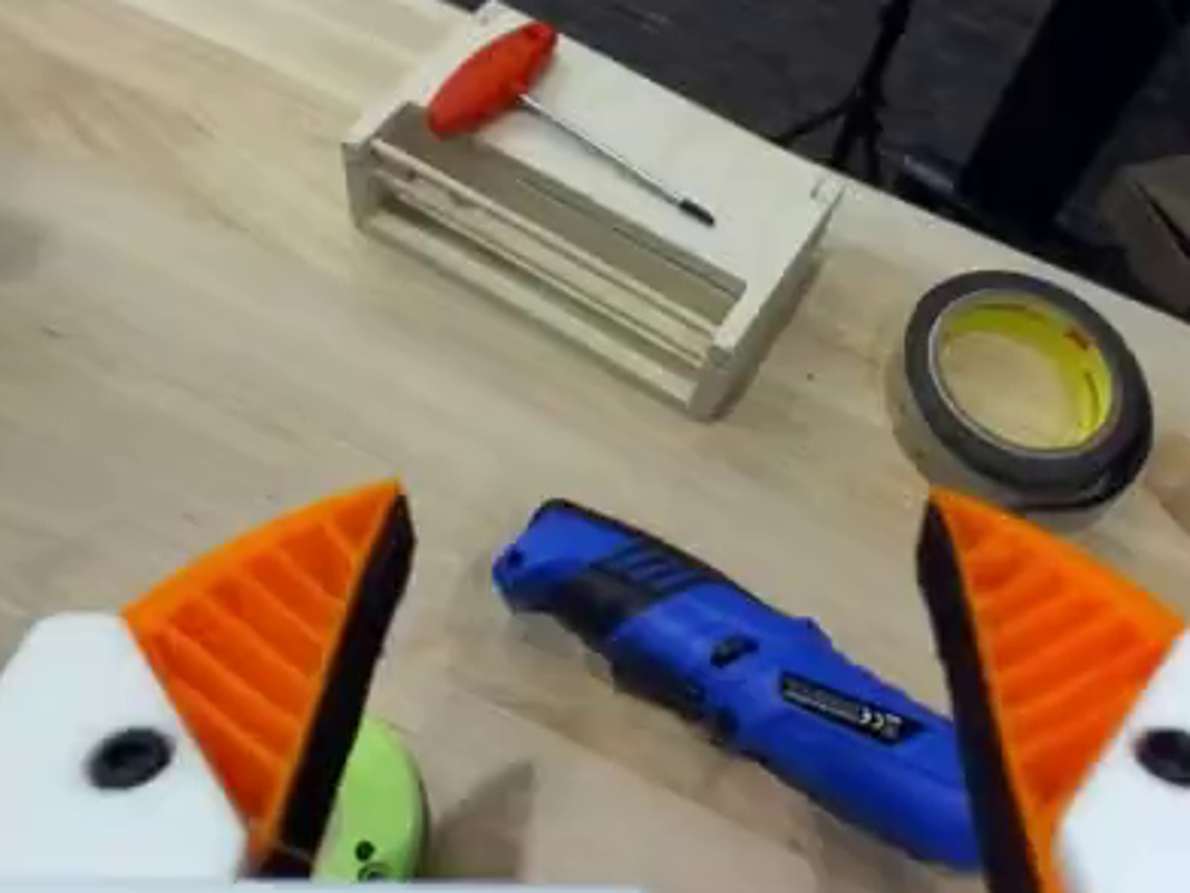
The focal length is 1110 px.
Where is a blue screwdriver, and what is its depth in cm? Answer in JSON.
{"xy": [742, 684], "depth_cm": 37.6}
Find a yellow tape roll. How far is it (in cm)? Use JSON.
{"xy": [1024, 378], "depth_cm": 50.2}
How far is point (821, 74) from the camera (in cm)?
187.8
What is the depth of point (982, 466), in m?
0.448
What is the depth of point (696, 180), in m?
0.464
